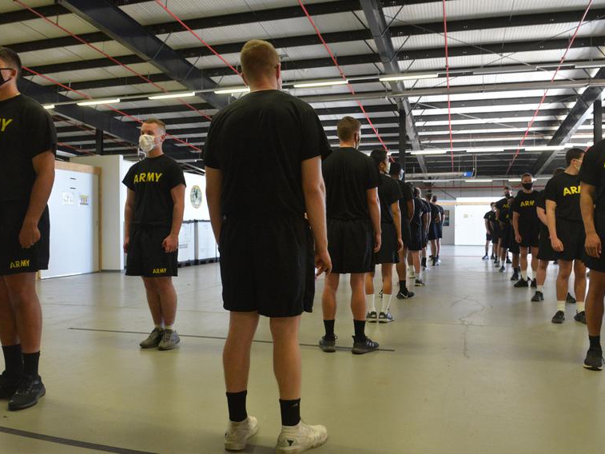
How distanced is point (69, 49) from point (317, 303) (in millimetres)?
8817

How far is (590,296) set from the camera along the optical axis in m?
2.90

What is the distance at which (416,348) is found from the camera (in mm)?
3318

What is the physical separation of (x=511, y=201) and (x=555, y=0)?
372 centimetres

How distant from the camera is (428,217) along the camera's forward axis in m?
8.55

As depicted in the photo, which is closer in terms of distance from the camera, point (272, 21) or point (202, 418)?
point (202, 418)

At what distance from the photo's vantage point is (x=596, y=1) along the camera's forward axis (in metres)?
8.28

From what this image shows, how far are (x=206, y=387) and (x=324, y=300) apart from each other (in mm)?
1101

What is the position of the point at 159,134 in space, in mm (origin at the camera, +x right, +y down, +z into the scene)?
(-1096, -708, 3505)

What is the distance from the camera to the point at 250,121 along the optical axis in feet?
5.58

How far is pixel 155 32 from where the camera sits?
966 centimetres

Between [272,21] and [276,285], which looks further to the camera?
[272,21]

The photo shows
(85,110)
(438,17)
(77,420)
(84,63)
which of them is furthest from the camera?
(85,110)

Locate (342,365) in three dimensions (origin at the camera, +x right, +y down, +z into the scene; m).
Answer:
(0.26, 0.88, 2.90)

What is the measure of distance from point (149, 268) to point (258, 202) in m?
1.92

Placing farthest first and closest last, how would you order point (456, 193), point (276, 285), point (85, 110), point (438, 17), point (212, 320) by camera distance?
point (456, 193) → point (85, 110) → point (438, 17) → point (212, 320) → point (276, 285)

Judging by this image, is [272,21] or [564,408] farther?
[272,21]

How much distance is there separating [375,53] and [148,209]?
8817 mm

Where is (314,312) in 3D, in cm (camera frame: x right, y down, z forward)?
(13, 90, 484)

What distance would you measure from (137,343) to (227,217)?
7.19 feet

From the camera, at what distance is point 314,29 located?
31.4 ft

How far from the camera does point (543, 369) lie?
2804mm

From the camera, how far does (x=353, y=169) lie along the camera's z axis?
10.6ft
